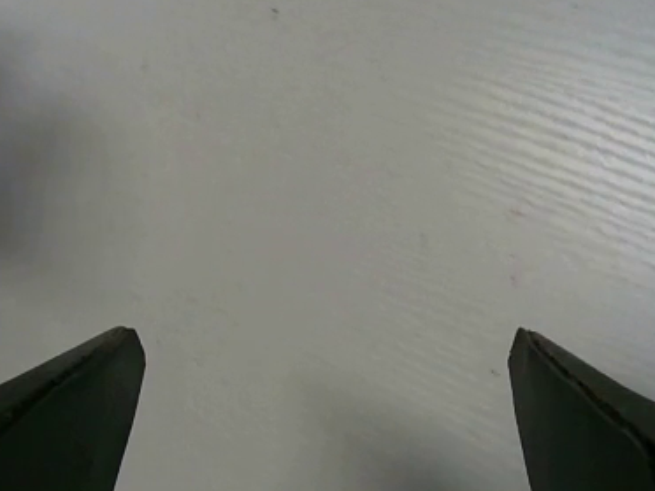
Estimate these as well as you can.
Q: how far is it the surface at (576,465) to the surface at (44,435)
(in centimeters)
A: 8.2 centimeters
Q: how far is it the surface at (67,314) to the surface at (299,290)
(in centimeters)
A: 12.8 centimeters
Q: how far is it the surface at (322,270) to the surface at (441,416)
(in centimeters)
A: 6.8 centimeters
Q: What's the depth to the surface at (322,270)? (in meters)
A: 0.255 meters
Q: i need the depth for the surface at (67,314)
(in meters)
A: 0.322 meters
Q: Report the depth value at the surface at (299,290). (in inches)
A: 10.2 inches
